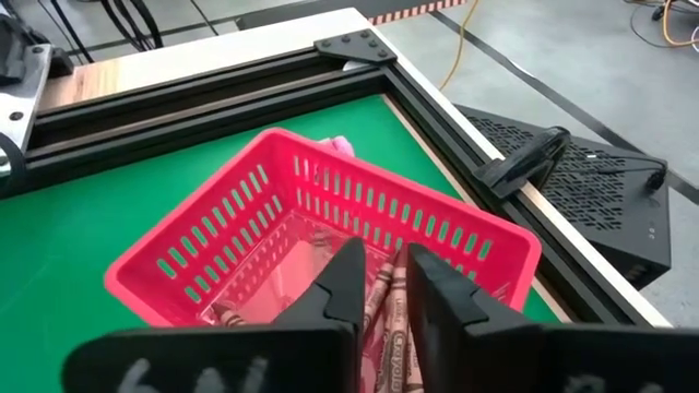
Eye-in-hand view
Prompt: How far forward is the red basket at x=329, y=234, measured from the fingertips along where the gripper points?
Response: 4.0 inches

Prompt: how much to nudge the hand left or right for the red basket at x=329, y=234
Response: 1.0 inches left

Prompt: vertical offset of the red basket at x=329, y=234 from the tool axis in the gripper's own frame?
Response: 1.7 inches down

